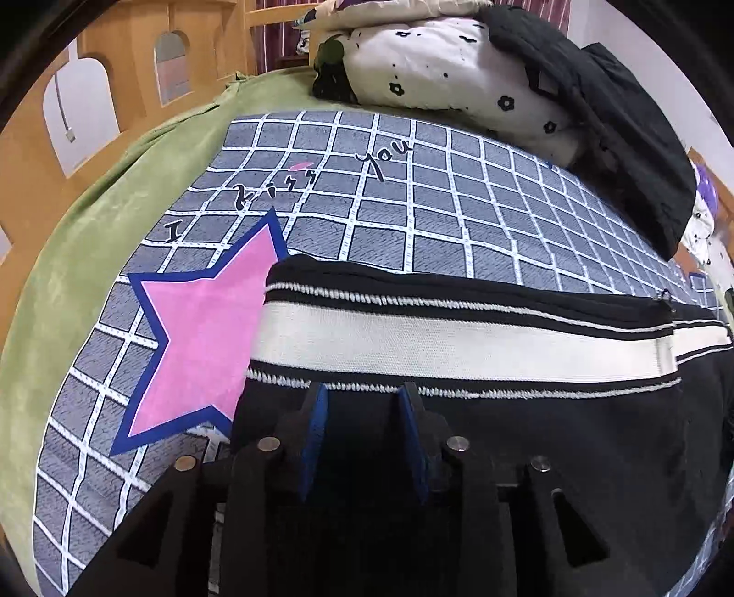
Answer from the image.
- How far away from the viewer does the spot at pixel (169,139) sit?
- ~27.8 centimetres.
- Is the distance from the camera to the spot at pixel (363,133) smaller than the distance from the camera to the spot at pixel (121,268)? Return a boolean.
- False
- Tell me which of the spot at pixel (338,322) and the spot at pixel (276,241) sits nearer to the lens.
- The spot at pixel (338,322).
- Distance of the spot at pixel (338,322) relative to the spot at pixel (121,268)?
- ~18.6 centimetres.
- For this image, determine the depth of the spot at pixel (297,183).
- ~22.1 centimetres.
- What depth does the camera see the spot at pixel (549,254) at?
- ~20.1 centimetres.
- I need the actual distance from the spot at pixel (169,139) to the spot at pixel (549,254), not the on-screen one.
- ~49.6 centimetres.
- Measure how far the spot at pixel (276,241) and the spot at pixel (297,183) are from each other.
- ~7.9 centimetres.
